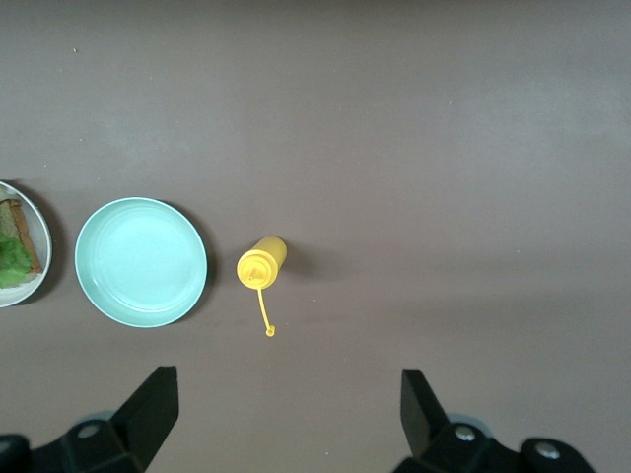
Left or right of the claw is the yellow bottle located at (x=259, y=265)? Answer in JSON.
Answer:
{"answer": "left"}
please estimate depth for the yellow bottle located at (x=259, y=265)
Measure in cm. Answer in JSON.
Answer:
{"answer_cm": 43.4}
